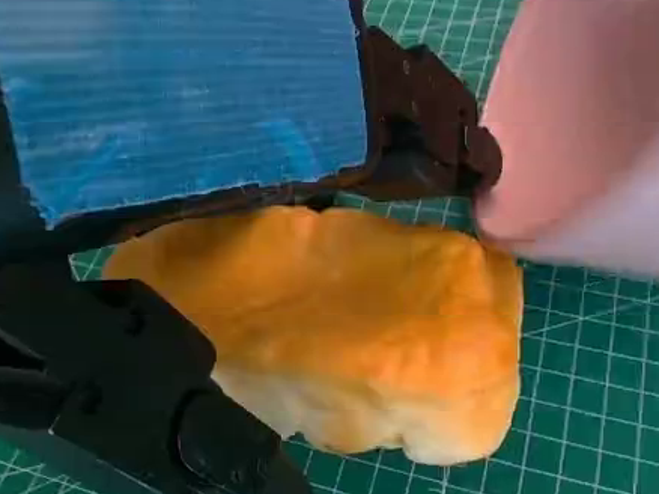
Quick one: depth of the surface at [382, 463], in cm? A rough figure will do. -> 16
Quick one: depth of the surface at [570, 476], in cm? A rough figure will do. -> 15
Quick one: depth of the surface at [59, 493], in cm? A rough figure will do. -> 17
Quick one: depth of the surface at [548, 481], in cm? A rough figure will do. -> 15
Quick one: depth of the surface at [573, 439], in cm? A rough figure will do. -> 16
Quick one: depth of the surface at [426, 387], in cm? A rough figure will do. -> 11
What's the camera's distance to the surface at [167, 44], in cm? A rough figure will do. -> 6
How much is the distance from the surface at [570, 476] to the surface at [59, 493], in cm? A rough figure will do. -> 14
